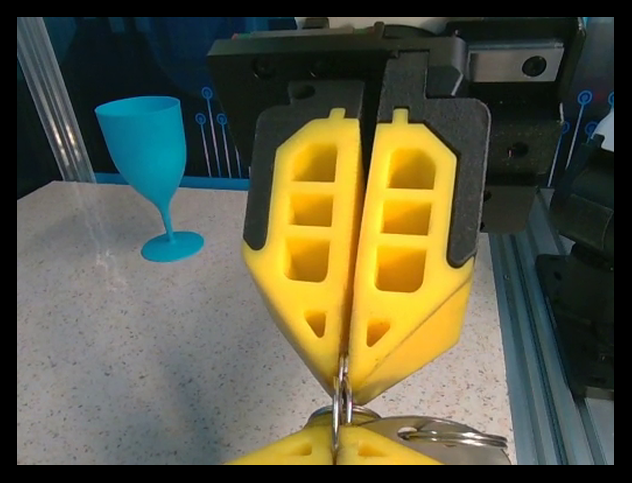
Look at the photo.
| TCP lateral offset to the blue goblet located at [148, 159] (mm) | left: 193 |
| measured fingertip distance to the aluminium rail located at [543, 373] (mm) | 319 |
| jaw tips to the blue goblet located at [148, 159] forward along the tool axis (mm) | 397 |
